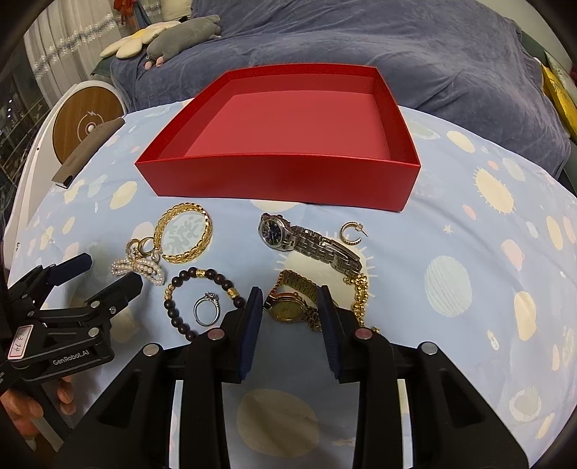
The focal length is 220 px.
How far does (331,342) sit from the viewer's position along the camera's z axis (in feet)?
0.26

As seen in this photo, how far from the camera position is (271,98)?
294 millimetres

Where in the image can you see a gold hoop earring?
(346, 236)

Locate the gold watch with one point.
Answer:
(289, 307)

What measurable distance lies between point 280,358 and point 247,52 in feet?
2.90

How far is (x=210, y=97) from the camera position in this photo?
0.857 feet

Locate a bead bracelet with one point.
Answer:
(195, 272)

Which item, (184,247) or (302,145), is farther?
(302,145)

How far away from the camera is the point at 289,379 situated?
0.370 ft

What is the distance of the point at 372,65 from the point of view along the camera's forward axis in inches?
19.67

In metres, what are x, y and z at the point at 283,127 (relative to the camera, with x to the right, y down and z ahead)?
(-0.006, -0.128, 0.244)

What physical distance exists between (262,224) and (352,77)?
274 mm

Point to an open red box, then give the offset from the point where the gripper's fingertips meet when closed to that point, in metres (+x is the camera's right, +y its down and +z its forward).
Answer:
(281,177), offset (-0.006, -0.078, 0.028)

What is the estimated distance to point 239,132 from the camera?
247 mm

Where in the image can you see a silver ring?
(211, 297)

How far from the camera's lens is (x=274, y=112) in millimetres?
267

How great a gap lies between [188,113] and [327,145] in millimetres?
175

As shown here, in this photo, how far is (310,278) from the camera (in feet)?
0.48

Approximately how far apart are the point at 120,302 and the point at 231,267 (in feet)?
0.29

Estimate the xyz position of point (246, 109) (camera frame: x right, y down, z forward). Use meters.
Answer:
(-0.062, -0.182, 0.283)

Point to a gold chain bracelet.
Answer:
(180, 257)

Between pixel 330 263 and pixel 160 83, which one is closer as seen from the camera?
pixel 330 263

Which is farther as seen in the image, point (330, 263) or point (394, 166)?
point (330, 263)
